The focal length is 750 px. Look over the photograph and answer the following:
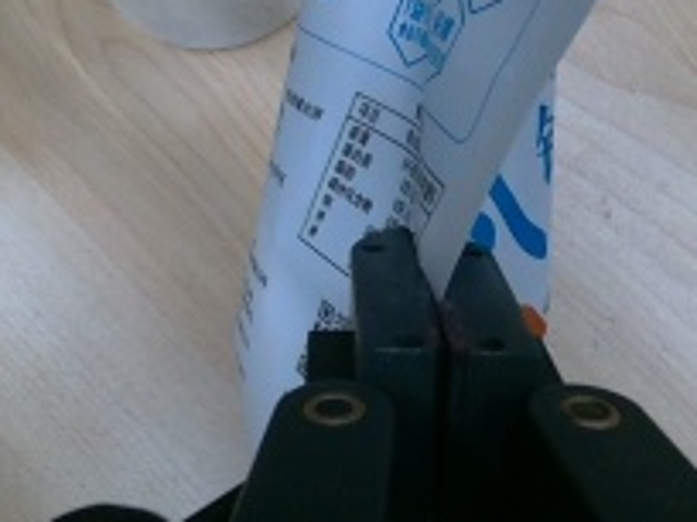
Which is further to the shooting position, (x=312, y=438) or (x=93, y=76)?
(x=93, y=76)

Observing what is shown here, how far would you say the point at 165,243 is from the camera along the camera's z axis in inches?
9.20

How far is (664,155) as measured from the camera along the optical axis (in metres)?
0.241

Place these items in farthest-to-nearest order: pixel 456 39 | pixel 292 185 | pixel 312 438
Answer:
pixel 292 185
pixel 456 39
pixel 312 438

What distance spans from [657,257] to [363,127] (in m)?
0.140

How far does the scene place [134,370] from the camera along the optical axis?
230mm

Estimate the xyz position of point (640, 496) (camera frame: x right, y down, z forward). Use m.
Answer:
(0.024, 0.019, 0.060)

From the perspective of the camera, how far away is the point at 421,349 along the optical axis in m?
0.080

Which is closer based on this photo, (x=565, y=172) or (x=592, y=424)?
(x=592, y=424)

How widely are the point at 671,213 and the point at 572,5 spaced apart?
0.173 m

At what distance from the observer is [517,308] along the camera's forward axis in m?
0.090

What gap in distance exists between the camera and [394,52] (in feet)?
0.425

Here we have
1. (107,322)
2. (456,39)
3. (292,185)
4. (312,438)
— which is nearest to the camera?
(312,438)

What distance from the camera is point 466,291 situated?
94 millimetres

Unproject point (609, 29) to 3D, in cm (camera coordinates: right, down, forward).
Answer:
(8.6, -7.7, 24.4)

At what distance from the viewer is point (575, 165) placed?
240 mm

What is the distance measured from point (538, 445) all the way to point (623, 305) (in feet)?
0.588

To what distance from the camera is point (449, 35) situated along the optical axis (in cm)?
10.6

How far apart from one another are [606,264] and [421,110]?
0.141 meters

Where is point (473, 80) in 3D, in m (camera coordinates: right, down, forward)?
(0.016, -0.024, 0.097)

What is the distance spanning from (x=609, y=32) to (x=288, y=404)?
0.214 metres

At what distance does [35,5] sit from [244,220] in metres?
0.097

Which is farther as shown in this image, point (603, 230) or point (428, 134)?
point (603, 230)
